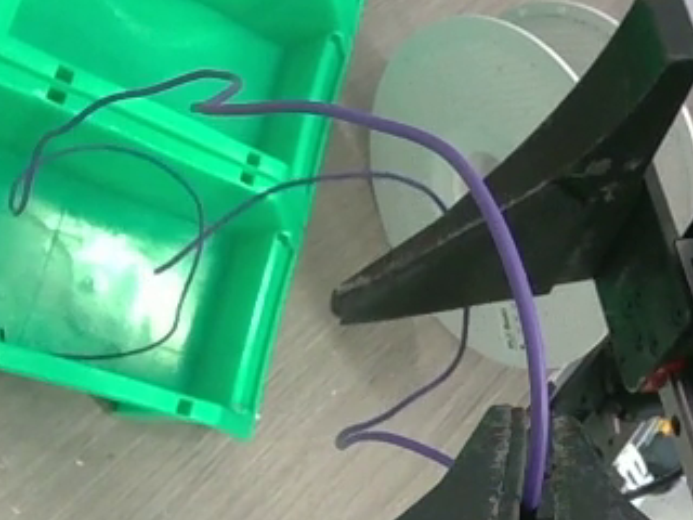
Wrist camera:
Q1. Along the viewing direction, how far away is the point at x=518, y=48 (meters)?
A1. 0.462 m

Q2. Along the viewing direction, how far away is the point at x=600, y=150 (meters)?
A2. 0.213 m

Q3. Along the viewing direction, how far away is the point at x=568, y=490 (meters)?
A3. 0.098 m

Q4. Along the viewing direction, how far away is the point at x=66, y=165 (meters)?
A4. 0.493 m

Q5. Along the viewing direction, how far away is the point at x=159, y=213 (meters)?
A5. 0.524 m

